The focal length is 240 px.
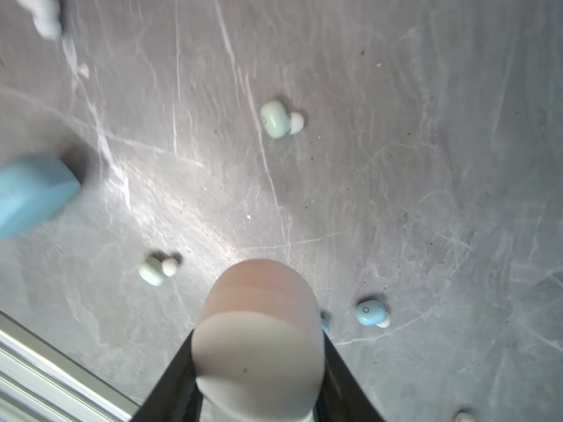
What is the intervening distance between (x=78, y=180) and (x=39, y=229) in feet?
0.168

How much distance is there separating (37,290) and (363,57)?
0.290 metres

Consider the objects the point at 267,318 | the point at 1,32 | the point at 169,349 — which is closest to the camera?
the point at 267,318

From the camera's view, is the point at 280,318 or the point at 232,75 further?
the point at 232,75

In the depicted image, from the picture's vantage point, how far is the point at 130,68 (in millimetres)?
137

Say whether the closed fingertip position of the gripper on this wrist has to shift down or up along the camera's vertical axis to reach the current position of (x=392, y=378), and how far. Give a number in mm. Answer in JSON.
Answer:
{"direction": "down", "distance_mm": 90}

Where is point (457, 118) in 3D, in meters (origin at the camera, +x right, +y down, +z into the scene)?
(0.112, -0.056, 0.163)

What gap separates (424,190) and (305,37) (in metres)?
0.124

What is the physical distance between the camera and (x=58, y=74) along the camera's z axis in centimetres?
13.3

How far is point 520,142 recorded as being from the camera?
6.73 inches

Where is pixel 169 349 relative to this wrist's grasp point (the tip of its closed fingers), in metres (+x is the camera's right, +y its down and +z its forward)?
(-0.086, 0.064, 0.103)

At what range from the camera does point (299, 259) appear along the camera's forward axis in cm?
18.3

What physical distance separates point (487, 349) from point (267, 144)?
24.2cm

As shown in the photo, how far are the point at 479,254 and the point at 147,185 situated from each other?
0.247m

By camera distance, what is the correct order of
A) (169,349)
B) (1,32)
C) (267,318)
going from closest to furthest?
(267,318) → (1,32) → (169,349)

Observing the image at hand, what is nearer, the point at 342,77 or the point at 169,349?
the point at 342,77

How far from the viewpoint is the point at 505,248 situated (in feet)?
0.633

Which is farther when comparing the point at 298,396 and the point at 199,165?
the point at 199,165

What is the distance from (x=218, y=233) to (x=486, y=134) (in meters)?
0.190

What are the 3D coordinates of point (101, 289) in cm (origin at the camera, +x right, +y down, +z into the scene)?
(-14.5, 6.0, 17.8)

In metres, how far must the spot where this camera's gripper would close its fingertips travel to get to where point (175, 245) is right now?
0.107

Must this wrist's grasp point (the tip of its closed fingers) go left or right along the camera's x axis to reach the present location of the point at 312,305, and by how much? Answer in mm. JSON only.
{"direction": "right", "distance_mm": 21}

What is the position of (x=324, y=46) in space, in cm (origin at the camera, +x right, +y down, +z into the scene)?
(2.5, -9.3, 14.4)

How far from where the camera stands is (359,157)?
16.5 cm

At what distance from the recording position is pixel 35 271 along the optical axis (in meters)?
0.169

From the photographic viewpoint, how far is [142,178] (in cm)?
15.6

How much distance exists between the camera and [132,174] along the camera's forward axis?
0.155 m
